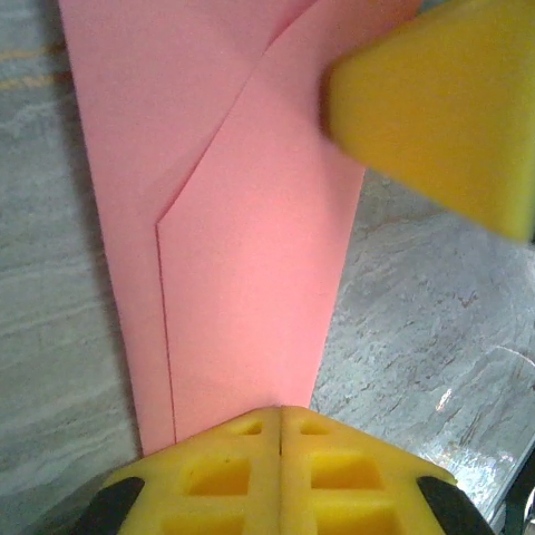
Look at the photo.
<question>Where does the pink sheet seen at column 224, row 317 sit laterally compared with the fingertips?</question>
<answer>left 0.9cm</answer>
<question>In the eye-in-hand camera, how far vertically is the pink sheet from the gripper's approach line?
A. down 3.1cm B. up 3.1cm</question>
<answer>B</answer>
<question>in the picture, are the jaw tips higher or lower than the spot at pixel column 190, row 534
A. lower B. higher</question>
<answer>B</answer>
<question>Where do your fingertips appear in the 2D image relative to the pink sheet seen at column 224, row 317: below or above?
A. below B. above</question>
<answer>A</answer>
